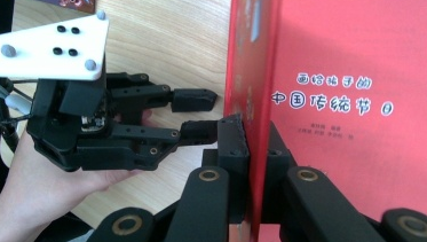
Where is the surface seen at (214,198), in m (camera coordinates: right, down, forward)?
(0.000, 0.019, 0.062)

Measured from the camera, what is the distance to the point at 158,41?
26.0 centimetres

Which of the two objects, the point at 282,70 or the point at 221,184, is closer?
the point at 221,184

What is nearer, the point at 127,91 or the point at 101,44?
the point at 101,44

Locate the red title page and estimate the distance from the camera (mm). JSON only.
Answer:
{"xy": [370, 126], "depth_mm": 189}

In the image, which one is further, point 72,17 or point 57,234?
point 57,234

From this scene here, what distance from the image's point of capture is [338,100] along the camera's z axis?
0.19 m

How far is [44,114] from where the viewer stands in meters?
0.15

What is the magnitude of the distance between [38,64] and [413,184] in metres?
0.27

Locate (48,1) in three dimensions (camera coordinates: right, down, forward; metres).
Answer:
(-0.165, -0.120, 0.254)

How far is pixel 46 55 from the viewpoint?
0.14 meters

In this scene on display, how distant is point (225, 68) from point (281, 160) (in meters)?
0.17

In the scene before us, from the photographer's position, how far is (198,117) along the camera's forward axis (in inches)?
10.01

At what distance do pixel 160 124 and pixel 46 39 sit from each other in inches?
5.63

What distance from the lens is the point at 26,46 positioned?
141 millimetres

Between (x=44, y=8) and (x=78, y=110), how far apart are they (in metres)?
0.25

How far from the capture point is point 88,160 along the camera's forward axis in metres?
0.17

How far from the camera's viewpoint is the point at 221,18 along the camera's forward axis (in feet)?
0.76
